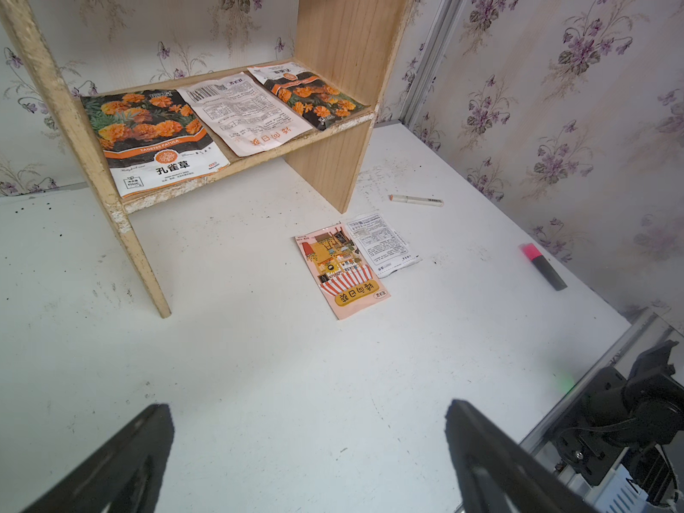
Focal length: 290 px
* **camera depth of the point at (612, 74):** 616 millimeters.
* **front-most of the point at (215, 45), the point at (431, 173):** The point at (215, 45).
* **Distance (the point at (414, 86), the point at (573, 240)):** 576 millimeters.
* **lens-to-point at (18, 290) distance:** 371 millimeters.
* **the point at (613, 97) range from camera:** 626 millimeters.
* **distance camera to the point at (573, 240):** 747 millimeters.
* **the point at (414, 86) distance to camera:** 903 millimeters.
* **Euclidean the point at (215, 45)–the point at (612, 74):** 768 millimeters.
